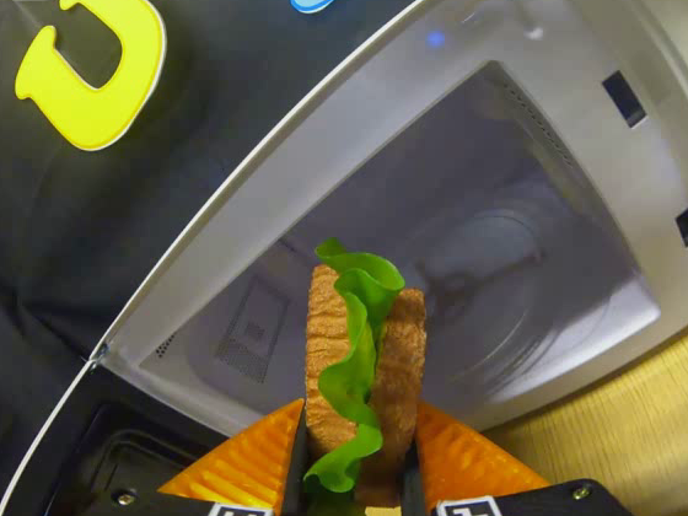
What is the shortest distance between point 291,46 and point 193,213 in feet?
0.985

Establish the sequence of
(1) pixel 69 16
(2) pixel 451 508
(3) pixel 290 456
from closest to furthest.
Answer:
1. (2) pixel 451 508
2. (3) pixel 290 456
3. (1) pixel 69 16

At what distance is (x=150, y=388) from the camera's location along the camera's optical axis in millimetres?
202

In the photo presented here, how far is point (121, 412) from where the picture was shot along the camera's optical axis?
0.181m

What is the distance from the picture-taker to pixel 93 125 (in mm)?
480

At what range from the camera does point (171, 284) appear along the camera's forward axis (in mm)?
157

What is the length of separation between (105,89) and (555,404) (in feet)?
2.179

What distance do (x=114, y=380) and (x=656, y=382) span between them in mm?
310

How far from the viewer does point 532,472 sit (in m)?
0.081

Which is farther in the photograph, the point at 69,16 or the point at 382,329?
the point at 69,16

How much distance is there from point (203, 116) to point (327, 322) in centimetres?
45.7

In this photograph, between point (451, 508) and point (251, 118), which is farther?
point (251, 118)

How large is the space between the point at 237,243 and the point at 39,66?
2.158ft

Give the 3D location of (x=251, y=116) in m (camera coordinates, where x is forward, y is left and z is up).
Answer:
(0.464, 0.120, 0.205)

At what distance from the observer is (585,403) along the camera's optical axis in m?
0.194

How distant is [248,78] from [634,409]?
1.750ft

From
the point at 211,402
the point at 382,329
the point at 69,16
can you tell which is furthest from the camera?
the point at 69,16

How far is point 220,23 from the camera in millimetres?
402

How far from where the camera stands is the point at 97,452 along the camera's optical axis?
15.3 centimetres

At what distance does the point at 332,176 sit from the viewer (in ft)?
0.390

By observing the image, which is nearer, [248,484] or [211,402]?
[248,484]

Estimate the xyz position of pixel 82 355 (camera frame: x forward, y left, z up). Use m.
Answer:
(0.663, 0.540, -0.238)

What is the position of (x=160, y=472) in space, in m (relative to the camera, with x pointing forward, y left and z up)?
(0.175, 0.104, -0.140)
